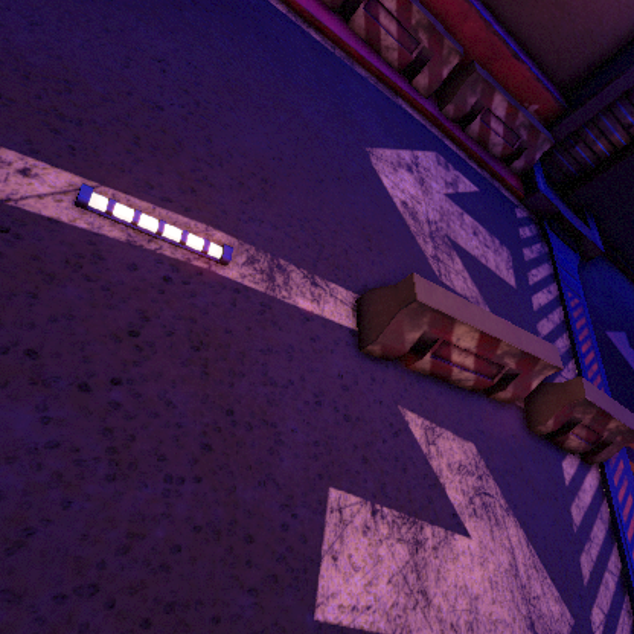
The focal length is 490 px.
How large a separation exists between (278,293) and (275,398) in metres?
1.03

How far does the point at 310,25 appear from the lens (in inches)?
292

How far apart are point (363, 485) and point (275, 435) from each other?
0.92 metres

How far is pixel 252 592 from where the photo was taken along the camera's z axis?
10.2ft

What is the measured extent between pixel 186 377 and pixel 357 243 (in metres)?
2.79

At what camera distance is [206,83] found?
5264 millimetres

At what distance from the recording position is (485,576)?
439 cm

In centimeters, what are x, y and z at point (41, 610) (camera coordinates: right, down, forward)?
(-136, 147, 250)

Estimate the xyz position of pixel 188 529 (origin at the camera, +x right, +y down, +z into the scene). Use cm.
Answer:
(-79, 133, 308)

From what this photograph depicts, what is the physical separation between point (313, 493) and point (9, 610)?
6.39ft

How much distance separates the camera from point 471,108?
885cm

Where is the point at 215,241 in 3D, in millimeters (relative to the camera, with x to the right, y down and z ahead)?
(-858, -646, 4321)

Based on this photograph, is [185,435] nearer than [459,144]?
Yes

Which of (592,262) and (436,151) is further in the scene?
(592,262)

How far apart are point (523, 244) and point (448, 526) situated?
6.08 metres

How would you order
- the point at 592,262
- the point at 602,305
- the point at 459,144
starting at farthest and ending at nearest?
the point at 592,262, the point at 602,305, the point at 459,144

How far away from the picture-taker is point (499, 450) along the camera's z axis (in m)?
5.43

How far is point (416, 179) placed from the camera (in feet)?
23.9

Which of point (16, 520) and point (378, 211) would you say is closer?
point (16, 520)

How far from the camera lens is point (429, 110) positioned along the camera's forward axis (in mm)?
8492

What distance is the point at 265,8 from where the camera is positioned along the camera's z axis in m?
6.81

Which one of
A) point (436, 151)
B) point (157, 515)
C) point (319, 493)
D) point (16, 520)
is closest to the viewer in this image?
point (16, 520)

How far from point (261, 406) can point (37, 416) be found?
1.49 m
